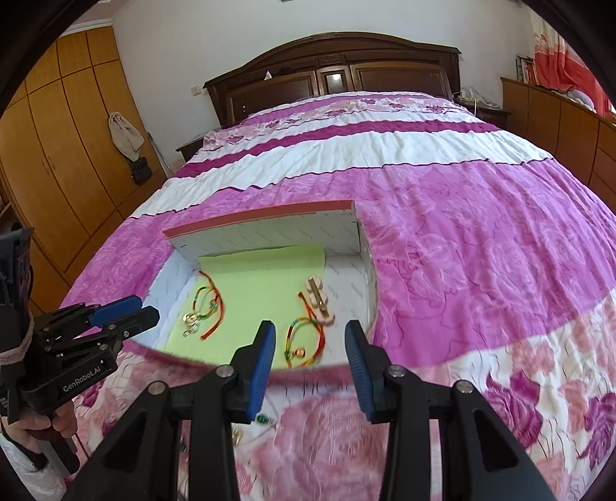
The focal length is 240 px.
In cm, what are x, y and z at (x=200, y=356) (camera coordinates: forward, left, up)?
(23.5, 12.3, -10.0)

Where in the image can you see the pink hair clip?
(318, 301)

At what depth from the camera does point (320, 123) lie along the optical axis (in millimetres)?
869

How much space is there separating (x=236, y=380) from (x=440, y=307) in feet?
0.665

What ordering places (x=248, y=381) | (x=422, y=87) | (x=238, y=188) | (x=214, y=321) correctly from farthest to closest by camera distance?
(x=422, y=87) → (x=238, y=188) → (x=214, y=321) → (x=248, y=381)

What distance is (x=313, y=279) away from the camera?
265mm

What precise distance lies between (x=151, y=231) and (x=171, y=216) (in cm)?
6.7

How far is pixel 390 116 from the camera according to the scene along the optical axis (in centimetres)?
78.9

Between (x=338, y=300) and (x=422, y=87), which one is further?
(x=422, y=87)

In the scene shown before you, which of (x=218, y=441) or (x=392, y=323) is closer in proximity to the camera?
(x=218, y=441)

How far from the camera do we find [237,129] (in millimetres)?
1184

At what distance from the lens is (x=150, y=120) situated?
5.310 feet

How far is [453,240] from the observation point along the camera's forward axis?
0.264 meters

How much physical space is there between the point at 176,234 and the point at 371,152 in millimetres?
477

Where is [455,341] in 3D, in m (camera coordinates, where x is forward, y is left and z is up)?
(0.173, -0.130, -0.065)

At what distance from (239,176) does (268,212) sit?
1.172ft

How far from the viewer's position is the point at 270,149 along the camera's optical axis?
0.719 meters

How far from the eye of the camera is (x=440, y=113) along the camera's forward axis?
0.798 meters
